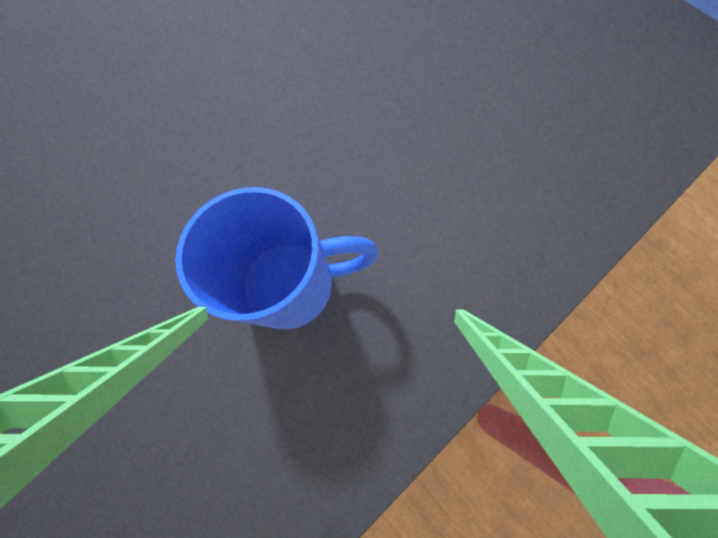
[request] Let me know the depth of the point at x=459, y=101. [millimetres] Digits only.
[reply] 284
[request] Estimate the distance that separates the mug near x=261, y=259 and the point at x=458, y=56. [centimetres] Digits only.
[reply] 30.7
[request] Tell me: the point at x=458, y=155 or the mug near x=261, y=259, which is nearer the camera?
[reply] mug near x=261, y=259
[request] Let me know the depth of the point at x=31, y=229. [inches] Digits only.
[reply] 9.4
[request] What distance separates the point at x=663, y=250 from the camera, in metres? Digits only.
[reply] 1.025
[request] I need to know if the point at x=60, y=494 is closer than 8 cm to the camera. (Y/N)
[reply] N
